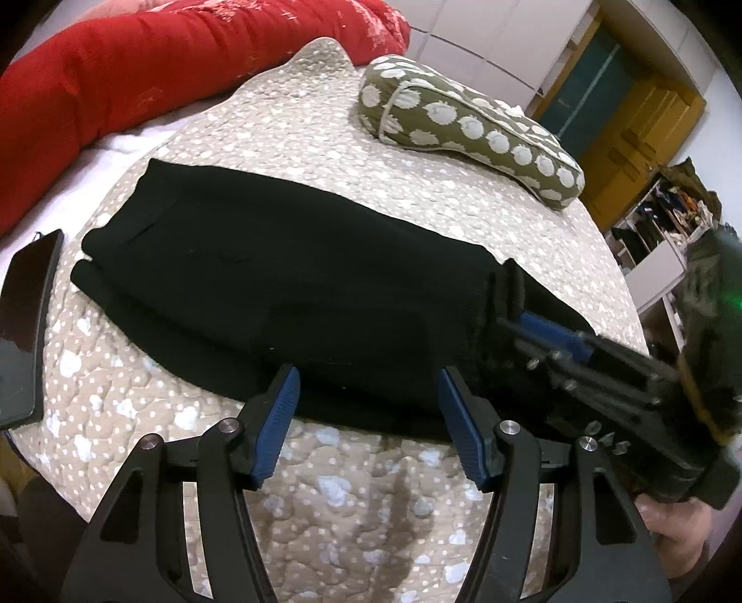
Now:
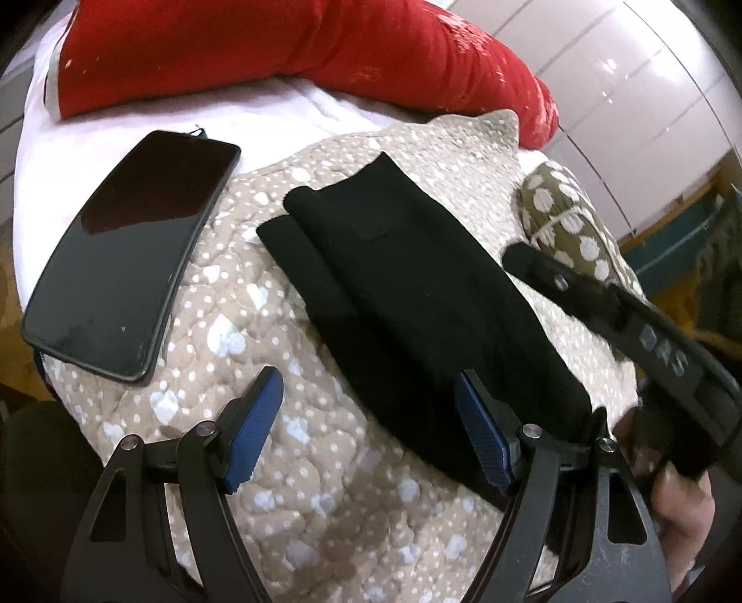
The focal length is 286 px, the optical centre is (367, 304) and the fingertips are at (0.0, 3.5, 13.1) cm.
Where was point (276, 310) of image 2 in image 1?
[95, 327]
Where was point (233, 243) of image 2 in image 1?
[66, 299]
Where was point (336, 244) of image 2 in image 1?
[106, 258]
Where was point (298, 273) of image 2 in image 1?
[94, 294]
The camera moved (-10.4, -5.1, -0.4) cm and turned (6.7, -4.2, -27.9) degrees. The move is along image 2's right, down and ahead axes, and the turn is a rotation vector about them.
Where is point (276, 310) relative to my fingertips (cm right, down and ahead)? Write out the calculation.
Match in image 1: (95, 327)
Lens distortion: too large to triangulate
Depth by eye ≈ 13.1 cm
Right of the camera = (x - centre x) * depth / focal length = (276 - 367) * 13.1 / 286 = -4.2 cm
Down from the camera = (y - centre y) * depth / focal length = (310 - 304) * 13.1 / 286 = 0.3 cm
From the fingertips = (right, down, depth) - fingertips = (-4.2, 0.3, 13.1) - (0.0, 3.5, 13.1) = (-4.2, -3.2, 0.0) cm
Between the fingers? no
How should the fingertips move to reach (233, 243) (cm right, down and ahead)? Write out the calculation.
Match in image 1: (66, 299)
Lens distortion: too large to triangulate
Depth by eye ≈ 13.2 cm
Right of the camera ≈ -6.8 cm
Down from the camera ≈ -3.1 cm
From the fingertips = (right, down, depth) - fingertips = (-6.8, -3.1, 13.2) - (0.0, 3.5, 13.1) = (-6.8, -6.6, 0.1) cm
Between the fingers? no
